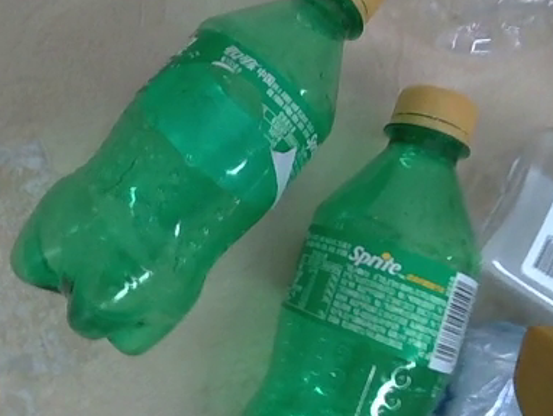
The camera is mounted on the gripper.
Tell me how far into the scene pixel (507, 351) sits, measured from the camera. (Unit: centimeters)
21.7
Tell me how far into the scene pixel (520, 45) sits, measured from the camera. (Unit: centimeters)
23.1
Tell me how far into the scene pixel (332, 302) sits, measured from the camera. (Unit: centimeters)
18.4
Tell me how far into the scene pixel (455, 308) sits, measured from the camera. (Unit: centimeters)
18.6
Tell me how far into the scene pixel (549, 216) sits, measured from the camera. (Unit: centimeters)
21.3
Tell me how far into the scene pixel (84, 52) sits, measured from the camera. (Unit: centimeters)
22.1
